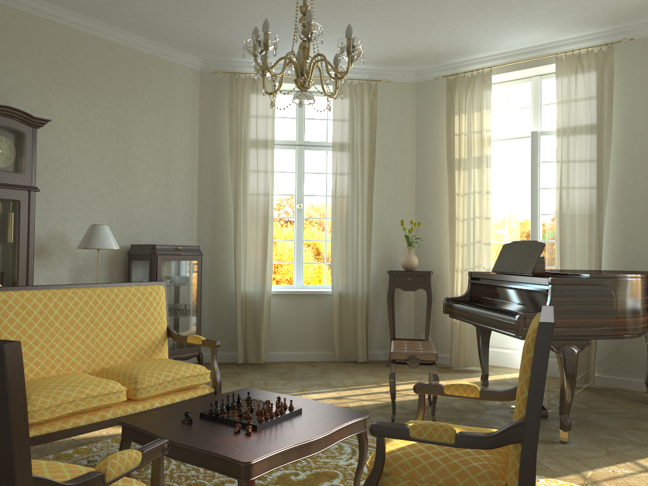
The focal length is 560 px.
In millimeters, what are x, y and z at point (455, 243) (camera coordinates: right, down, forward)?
(1541, 11, 6555)

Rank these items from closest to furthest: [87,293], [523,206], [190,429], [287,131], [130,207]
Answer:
1. [190,429]
2. [87,293]
3. [130,207]
4. [523,206]
5. [287,131]

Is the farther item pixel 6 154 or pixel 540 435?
pixel 6 154

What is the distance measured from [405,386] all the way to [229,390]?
5.64 ft

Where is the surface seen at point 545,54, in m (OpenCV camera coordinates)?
(2.42, -2.06, 6.12)

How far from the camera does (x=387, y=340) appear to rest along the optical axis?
6989 mm

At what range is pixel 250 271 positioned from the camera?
663 centimetres

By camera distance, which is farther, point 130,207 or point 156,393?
point 130,207

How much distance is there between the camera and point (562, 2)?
5070mm

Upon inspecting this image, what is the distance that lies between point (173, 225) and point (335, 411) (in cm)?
414

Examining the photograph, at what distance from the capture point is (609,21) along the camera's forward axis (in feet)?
17.9

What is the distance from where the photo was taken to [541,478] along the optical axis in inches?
129

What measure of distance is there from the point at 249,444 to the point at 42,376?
1.65 m

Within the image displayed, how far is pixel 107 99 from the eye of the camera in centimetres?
579

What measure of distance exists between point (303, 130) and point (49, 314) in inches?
176

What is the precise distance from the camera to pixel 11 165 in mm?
4568

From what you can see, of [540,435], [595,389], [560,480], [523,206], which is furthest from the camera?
[523,206]

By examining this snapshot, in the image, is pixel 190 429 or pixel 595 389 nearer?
pixel 190 429

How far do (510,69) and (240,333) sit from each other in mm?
4330

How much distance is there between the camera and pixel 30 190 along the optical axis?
15.4 ft

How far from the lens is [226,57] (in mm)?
6599

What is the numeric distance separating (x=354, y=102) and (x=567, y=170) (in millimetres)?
2554

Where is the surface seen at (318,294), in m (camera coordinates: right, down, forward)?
(-0.07, 0.63, 6.89)
